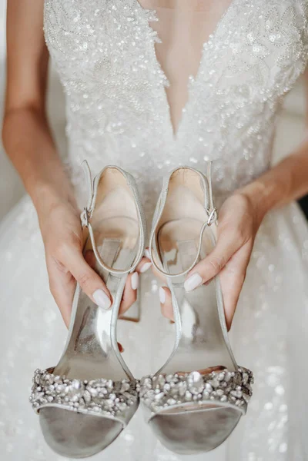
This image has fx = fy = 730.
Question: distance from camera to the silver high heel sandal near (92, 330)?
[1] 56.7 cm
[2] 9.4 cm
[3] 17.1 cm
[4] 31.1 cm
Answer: [1]

